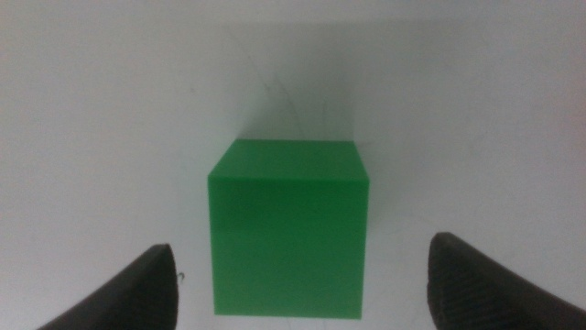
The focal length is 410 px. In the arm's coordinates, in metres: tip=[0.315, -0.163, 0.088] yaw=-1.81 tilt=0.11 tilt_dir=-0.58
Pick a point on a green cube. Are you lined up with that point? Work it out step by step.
Green cube: at (288, 227)
Going straight down, the gripper lands at: (304, 259)
Offset right in the picture ≈ -0.005 m
Offset up in the picture ≈ 0.011 m
Picture right, in the arm's axes = (cos(yaw), sin(yaw)) = (cos(-1.81), sin(-1.81)) = (-0.237, -0.972)
Picture up, in the arm's axes = (-sin(yaw), cos(yaw)) = (0.972, -0.237)
Move = offset right × picture right + offset up × picture up = -0.005 × (-0.237, -0.972) + 0.011 × (0.972, -0.237) = (0.012, 0.002) m
Target = tip + move = (0.315, -0.163) + (0.012, 0.002) = (0.327, -0.161) m
Distance to move = √(0.012² + 0.002²) = 0.012 m
Lined up (within 0.02 m)? 0.012 < 0.02, so yes
